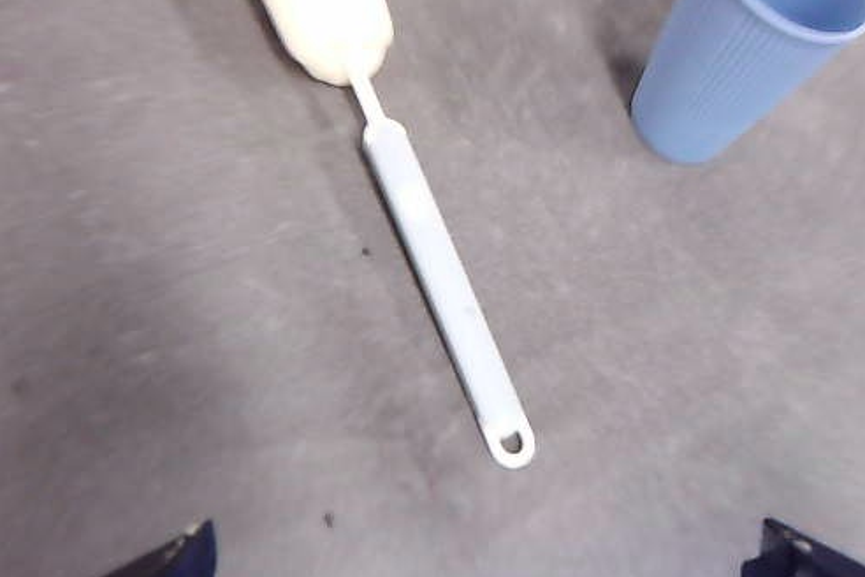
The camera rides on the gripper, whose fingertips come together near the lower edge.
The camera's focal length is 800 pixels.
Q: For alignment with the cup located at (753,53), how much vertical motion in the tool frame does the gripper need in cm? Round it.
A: 9 centimeters up
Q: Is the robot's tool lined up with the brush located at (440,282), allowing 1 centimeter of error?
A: no
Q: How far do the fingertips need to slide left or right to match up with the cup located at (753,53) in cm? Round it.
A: 11 centimeters to the right
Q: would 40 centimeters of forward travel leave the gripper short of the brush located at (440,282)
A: no
